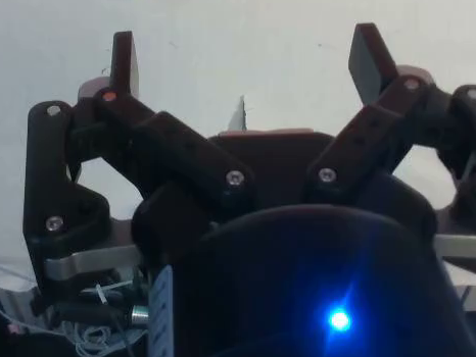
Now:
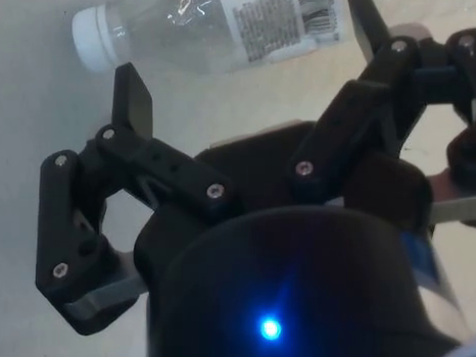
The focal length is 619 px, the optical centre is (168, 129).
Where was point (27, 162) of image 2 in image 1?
[86, 54]
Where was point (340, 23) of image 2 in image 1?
out of view
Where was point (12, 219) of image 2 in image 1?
[75, 93]
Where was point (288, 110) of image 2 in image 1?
[245, 20]
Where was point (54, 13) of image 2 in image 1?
out of view
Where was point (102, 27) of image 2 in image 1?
out of view
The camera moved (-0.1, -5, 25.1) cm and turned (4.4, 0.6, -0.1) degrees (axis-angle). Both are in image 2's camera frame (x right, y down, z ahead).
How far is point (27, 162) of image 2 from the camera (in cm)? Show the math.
Match in image 1: (86, 54)
Lens distortion: small
Corrected for the turn = (86, 54) rotated by (-4.4, -0.6, 0.1) degrees = (80, 102)
Disparity in y = 102 − 162 = -60 px
Pixels from centre = 102 − 129 = -27 px
Depth = (focal length × move down − pixels from centre × move ahead) ÷ disparity = (619 × (-5) − (-27) × 25.1) ÷ (-60) = (-3095 − (-677.7)) ÷ (-60) = -2417.3 ÷ (-60) = 40.3 cm
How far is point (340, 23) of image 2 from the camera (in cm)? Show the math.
Match in image 1: out of view, so can't triangulate
Depth ≈ 26.8 cm
